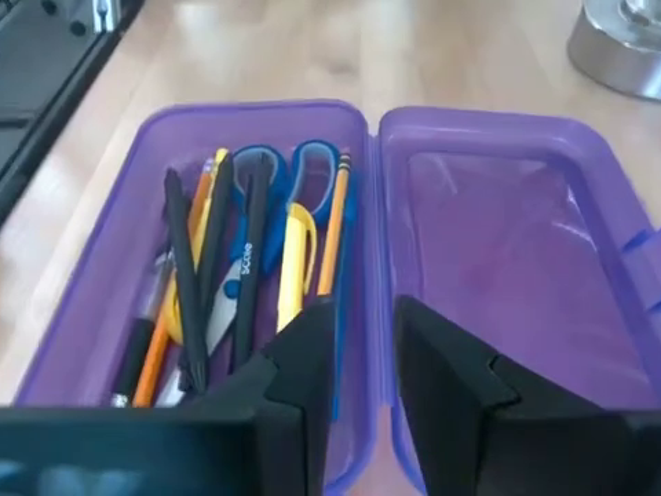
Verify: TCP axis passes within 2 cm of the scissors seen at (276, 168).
Nope.

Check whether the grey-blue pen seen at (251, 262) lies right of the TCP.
Nope.

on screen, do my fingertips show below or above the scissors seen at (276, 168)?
In the picture, the fingertips are below the scissors seen at (276, 168).

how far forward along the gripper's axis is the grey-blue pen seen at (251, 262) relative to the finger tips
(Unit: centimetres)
Around 11.4 cm to go.

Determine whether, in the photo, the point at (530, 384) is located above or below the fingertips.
The point at (530, 384) appears below the fingertips in the photo.

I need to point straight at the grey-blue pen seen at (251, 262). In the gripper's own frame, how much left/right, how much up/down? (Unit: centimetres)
You'd move 4.8 cm left and 3.1 cm down.

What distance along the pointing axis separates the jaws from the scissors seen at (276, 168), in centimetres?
Roughly 17.6 cm ahead of the tips.

